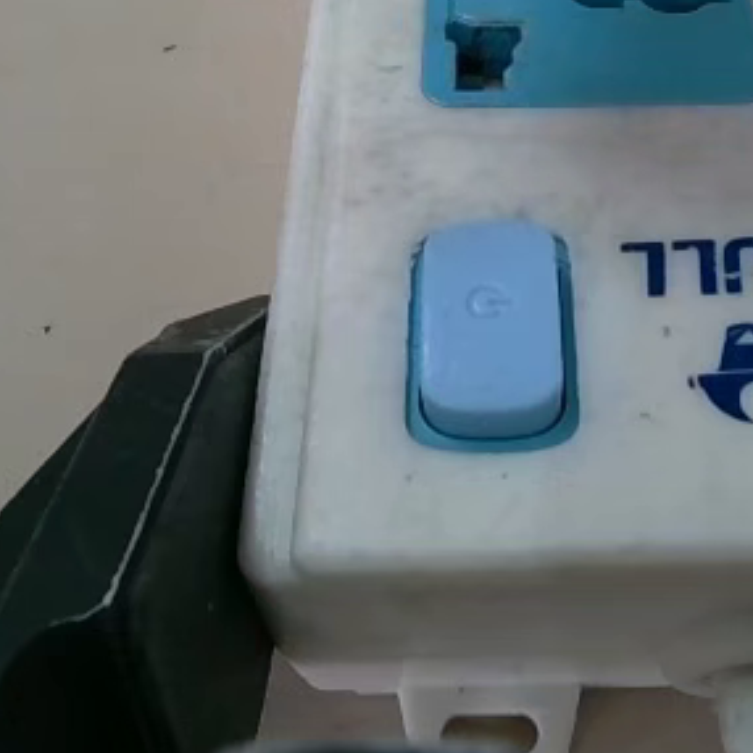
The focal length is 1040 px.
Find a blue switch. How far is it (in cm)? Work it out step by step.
Position in the image: (485, 311)
Edge pixels: (414, 330), (562, 330)
Apparent size = 562 − 414 = 148 px
Physical size ≈ 1.1 cm
Depth = focal length × physical size ÷ apparent size = 1040 × 1.1 ÷ 148 = 7.7 cm
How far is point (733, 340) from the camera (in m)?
0.08
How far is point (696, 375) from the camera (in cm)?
7.7
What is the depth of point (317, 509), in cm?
7.1
